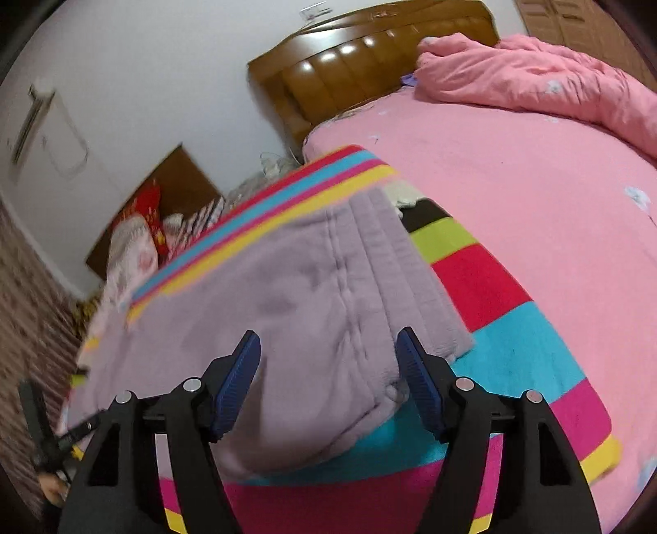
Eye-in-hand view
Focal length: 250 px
Question: Could you estimate how far the pink bed sheet seen at column 534, row 173 is from the camera in mm?
Answer: 290

Question: Is the blanket seen at column 505, row 362 at a shallower depth than the pants seen at column 288, row 312?
Answer: yes

Question: camera distance: pixel column 297, row 339 less than the wooden headboard seen at column 361, row 54?
Answer: yes

Question: Let me know the depth of pixel column 361, row 387. Report lengths in mm.
Answer: 115

Question: Which has the lower depth value, pixel column 390, row 404 or pixel column 276, row 126?
Answer: pixel column 390, row 404

Question: Checking: how far is pixel column 228, row 381 from my camera right now in mm?
Answer: 79

Question: Give me the depth of pixel column 470, row 394. Report lengths in mm.
Answer: 65

Question: Under 50 mm from the camera, pixel column 500, row 331?
Answer: no

